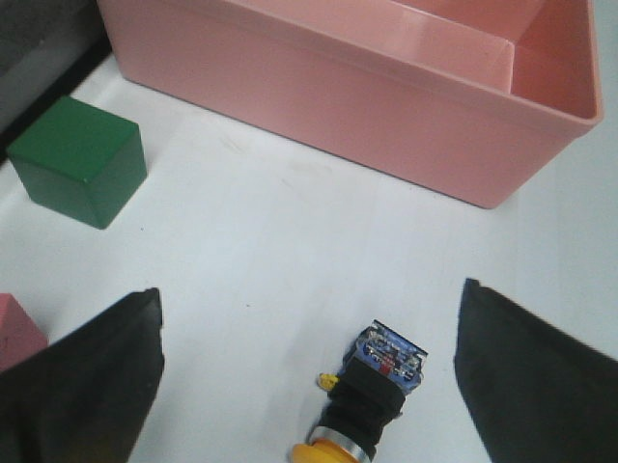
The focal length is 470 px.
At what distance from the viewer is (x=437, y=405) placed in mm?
261

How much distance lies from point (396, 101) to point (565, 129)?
3.62 inches

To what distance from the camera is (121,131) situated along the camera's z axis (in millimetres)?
268

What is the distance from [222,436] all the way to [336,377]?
63 millimetres

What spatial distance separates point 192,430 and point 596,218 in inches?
12.36

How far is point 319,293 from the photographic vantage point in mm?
286

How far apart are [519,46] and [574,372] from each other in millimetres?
435

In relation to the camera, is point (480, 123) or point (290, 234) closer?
point (480, 123)

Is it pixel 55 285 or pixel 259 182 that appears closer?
pixel 55 285

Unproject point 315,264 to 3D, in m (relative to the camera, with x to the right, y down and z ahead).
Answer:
(0.003, 0.034, 0.296)

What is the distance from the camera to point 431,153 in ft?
1.01

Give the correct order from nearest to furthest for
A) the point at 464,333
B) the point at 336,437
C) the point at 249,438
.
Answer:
the point at 464,333, the point at 336,437, the point at 249,438

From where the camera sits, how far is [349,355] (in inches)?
9.81

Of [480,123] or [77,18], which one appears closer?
[480,123]

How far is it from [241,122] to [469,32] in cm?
25.5

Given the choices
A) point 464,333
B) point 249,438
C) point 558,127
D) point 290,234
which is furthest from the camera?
point 290,234

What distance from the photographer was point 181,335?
259 mm

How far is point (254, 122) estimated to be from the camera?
1.124 feet

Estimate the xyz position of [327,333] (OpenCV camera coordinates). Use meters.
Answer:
(0.010, 0.071, 0.273)

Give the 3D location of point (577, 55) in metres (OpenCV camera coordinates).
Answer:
(0.174, -0.101, 0.310)

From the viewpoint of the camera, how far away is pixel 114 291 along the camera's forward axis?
10.47 inches

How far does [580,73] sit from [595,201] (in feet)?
0.38

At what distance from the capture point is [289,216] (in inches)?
12.32
